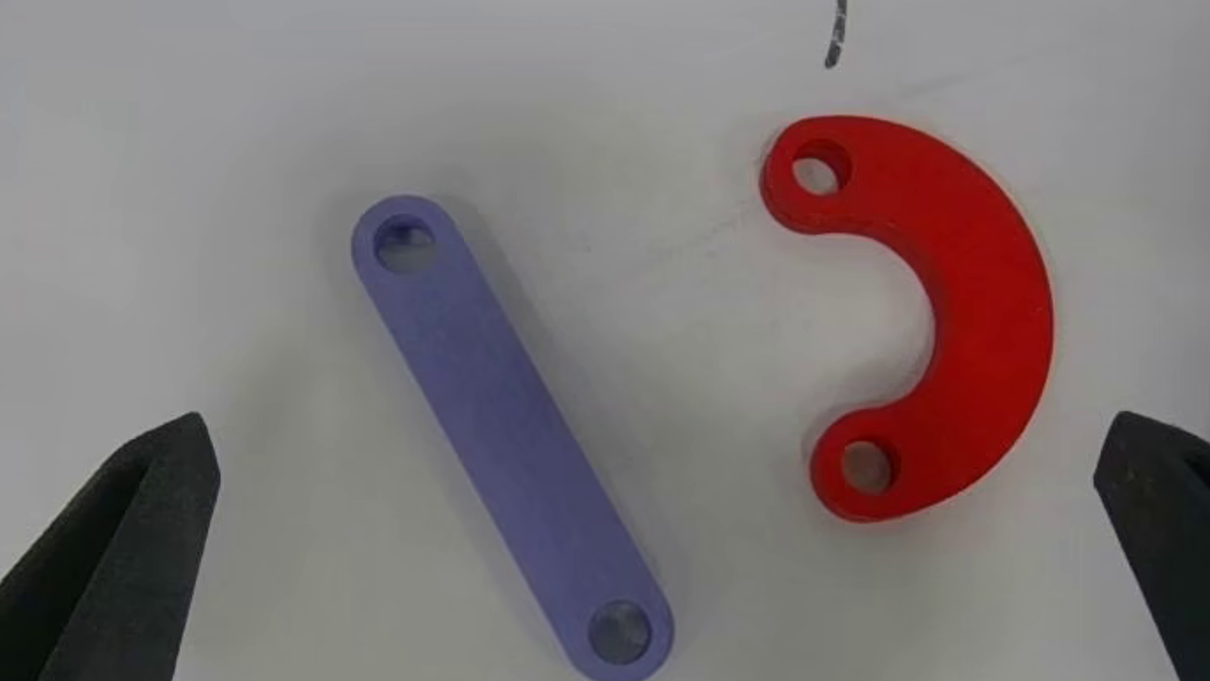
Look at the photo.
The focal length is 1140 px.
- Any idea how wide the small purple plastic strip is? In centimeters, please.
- The small purple plastic strip: about 1.8 cm.
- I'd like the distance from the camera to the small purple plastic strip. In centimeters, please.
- Looks like 18.3 cm.
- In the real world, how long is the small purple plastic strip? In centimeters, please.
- Somewhere around 8.8 cm.
